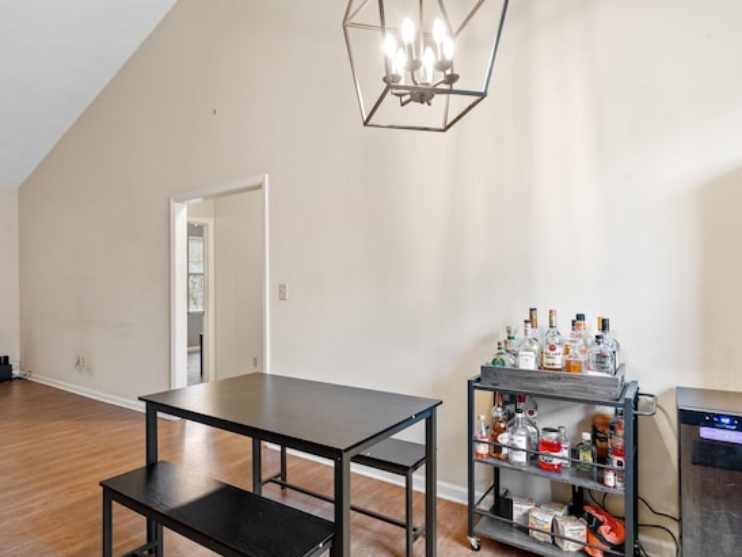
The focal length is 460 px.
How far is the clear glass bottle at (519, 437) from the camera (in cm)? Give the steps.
Opposite edges: (519, 409), (517, 465)
Physical size ≈ 25.3 cm
Size in the image = √((519 − 517)² + (465 − 409)²) = 56 px
Depth = focal length × physical size / size in the image = 460 × 25.3 / 56 = 207.8 cm
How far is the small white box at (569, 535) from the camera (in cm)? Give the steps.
Opposite edges: (570, 515), (570, 552)
Physical size ≈ 15.6 cm
Size in the image = 552 − 515 = 37 px
Depth = focal length × physical size / size in the image = 460 × 15.6 / 37 = 193.9 cm
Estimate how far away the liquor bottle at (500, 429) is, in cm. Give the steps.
Opposite edges: (501, 394), (497, 458)
Physical size ≈ 30.7 cm
Size in the image = √((501 − 497)² + (458 − 394)²) = 64 px
Depth = focal length × physical size / size in the image = 460 × 30.7 / 64 = 220.7 cm
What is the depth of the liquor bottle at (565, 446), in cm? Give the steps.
Opposite edges: (563, 425), (567, 467)
Physical size ≈ 18.6 cm
Size in the image = √((567 − 563)² + (467 − 425)²) = 42 px
Depth = focal length × physical size / size in the image = 460 × 18.6 / 42 = 203.7 cm
